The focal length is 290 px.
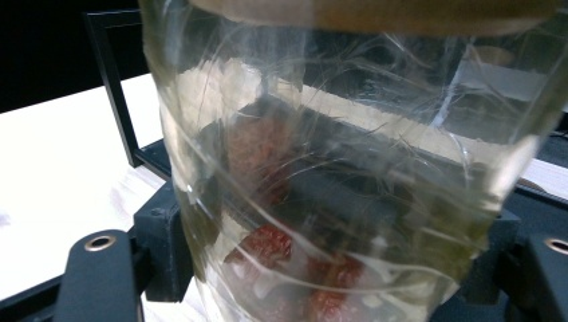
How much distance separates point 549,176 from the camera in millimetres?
327

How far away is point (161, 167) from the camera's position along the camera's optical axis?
27.0 cm

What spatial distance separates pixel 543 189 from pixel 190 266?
373 mm

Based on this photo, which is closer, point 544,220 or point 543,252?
point 543,252

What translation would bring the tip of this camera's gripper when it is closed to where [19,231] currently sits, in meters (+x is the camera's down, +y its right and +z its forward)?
(0.049, -0.216, 0.115)

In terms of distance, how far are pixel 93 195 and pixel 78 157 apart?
7.0cm

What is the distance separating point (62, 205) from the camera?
25.0cm

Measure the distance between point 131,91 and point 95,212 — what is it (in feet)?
0.839

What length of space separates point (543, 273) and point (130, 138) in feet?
0.965

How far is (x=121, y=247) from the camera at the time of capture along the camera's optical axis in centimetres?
6.1

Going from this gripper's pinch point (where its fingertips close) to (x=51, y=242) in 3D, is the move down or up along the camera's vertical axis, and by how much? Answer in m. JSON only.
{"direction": "down", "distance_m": 0.056}

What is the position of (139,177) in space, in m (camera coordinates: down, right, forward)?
(0.017, -0.140, 0.282)

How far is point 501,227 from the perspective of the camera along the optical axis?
0.068m

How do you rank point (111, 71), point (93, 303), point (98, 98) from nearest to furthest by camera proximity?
1. point (93, 303)
2. point (111, 71)
3. point (98, 98)

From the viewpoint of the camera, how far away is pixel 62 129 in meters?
0.345

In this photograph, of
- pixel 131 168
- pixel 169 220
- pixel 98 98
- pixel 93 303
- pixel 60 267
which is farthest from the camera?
pixel 98 98

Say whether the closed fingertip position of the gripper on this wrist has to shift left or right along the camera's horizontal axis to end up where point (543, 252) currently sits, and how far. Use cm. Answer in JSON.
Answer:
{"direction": "right", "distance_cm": 4.5}

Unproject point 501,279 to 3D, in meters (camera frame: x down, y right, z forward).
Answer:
(0.028, 0.052, 0.069)

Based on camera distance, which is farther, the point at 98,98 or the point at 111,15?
the point at 98,98

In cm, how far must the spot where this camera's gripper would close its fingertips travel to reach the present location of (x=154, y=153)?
22.1

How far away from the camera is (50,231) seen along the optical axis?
0.746 feet

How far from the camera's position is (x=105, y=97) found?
42.4cm

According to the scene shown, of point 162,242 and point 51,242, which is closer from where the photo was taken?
point 162,242

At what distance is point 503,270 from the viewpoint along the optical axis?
68 millimetres

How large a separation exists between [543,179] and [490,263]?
345 millimetres

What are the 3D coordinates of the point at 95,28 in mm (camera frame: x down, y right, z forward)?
(-99, -141, 217)

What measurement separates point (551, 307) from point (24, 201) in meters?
0.339
